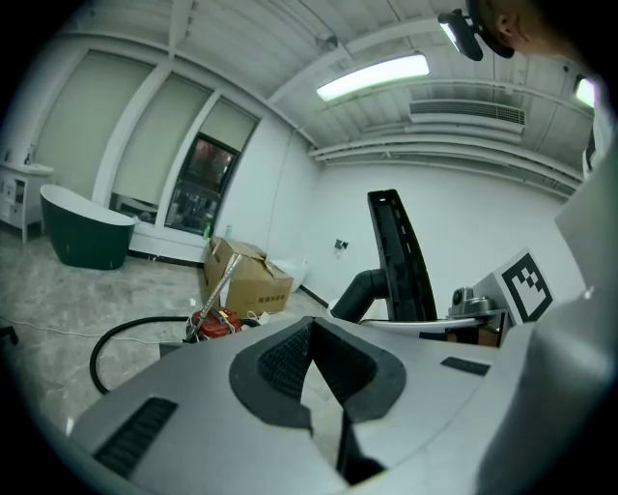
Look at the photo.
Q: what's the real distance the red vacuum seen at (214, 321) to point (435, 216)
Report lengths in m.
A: 2.28
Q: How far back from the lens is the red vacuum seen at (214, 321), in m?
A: 0.62
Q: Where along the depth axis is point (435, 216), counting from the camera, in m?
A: 1.43
